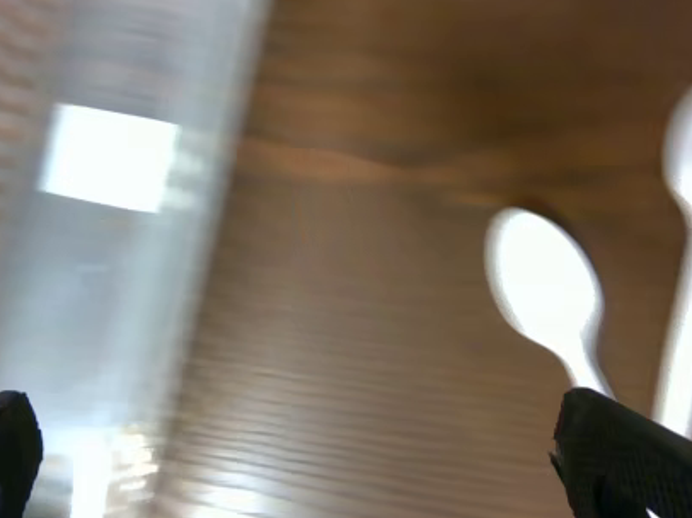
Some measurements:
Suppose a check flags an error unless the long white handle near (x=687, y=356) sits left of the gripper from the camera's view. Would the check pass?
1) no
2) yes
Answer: 1)
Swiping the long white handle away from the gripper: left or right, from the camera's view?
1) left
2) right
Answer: 2)
